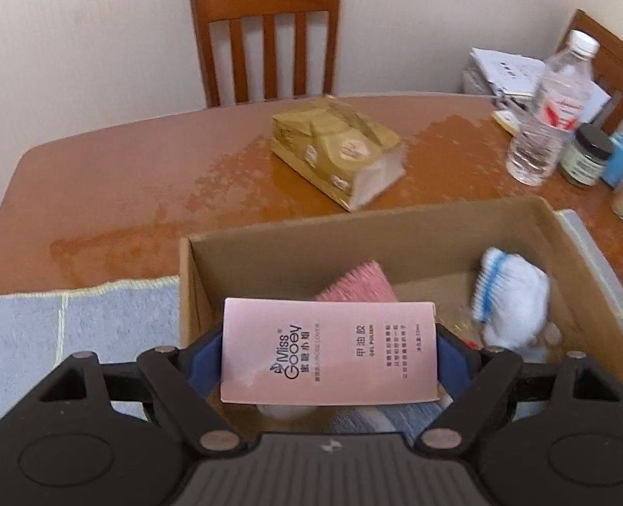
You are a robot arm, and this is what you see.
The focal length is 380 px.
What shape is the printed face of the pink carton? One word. Rectangular
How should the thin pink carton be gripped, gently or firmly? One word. Gently
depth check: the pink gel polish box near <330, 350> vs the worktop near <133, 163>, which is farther The worktop
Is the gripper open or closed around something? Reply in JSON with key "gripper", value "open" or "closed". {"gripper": "closed"}
